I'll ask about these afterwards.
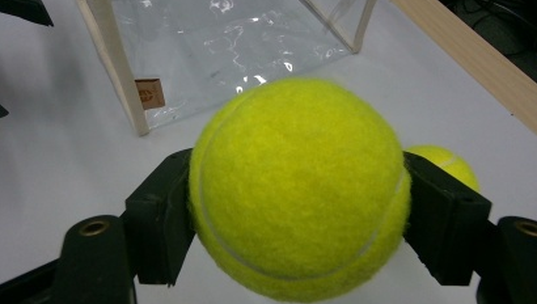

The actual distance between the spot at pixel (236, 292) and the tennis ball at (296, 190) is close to 6.5 in.
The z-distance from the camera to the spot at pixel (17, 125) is 9.8 in.
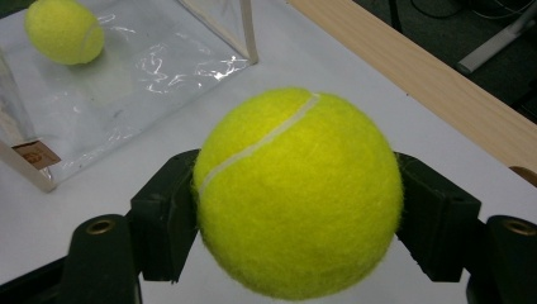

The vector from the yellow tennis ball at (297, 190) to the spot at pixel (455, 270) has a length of 1.9 in.
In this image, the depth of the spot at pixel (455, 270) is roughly 2.8 in.
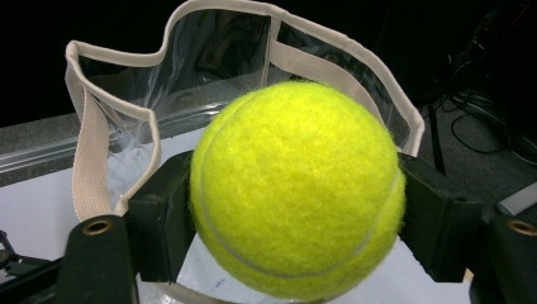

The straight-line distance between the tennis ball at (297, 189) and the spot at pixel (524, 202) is 60.5 in.
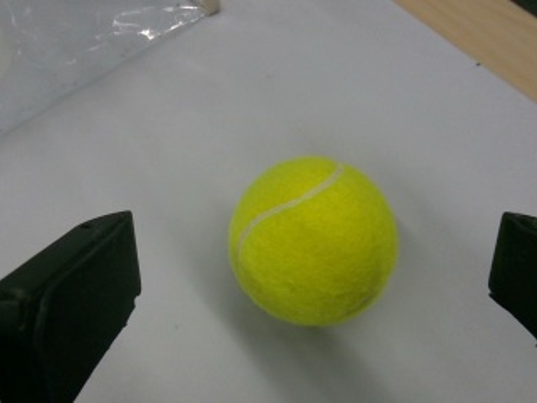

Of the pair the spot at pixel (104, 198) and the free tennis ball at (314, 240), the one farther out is the spot at pixel (104, 198).
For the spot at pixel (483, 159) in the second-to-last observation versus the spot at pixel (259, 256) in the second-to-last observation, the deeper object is the spot at pixel (483, 159) in the second-to-last observation.
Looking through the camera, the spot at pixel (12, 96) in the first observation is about 10.3 in away.
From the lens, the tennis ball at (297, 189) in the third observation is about 2.6 in away.
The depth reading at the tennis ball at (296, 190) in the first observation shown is 2.6 in.
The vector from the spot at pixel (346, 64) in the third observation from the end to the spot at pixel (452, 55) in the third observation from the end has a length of 46.7 in.
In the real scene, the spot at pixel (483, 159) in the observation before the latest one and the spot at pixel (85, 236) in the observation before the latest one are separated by 65.9 in, point to point.
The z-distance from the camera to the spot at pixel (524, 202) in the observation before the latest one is 45.3 in.
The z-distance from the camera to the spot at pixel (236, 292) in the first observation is 7.9 in.
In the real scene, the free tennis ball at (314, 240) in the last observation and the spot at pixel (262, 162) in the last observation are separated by 3.6 in, point to point.
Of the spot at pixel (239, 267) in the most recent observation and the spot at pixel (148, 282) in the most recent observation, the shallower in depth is the spot at pixel (239, 267) in the most recent observation.
